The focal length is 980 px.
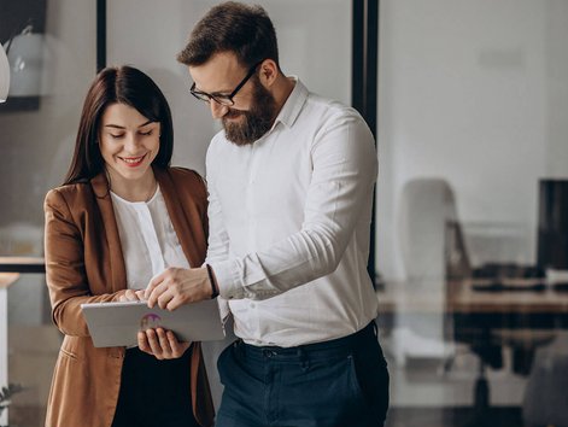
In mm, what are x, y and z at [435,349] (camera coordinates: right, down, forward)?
(557, 497, 3604)

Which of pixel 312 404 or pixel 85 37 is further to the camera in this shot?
pixel 85 37

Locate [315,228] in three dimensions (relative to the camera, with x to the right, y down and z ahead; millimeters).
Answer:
(67, 32, 2099)

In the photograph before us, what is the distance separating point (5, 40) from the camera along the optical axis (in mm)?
3504

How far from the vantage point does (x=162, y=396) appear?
2476 millimetres

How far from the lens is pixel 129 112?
8.10 feet

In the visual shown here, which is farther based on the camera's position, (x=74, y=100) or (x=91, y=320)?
(x=74, y=100)

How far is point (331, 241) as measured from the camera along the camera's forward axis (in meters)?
2.09

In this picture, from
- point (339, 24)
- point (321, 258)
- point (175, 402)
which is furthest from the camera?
point (339, 24)

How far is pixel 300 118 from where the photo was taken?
2295 millimetres

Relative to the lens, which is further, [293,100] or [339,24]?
[339,24]

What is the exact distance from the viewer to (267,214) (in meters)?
2.28

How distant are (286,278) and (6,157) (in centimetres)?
183

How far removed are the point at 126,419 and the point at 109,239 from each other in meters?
0.46

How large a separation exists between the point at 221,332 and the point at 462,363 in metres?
1.51

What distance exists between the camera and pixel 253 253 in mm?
2078

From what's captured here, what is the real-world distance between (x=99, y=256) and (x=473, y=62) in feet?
5.56

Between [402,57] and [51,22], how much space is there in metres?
1.26

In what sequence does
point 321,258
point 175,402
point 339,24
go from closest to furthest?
point 321,258 < point 175,402 < point 339,24

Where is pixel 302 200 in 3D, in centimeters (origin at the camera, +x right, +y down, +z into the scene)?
(4, -3, 227)

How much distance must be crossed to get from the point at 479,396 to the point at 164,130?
5.65 feet

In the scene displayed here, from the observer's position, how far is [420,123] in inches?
140

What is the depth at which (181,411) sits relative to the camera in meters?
2.50
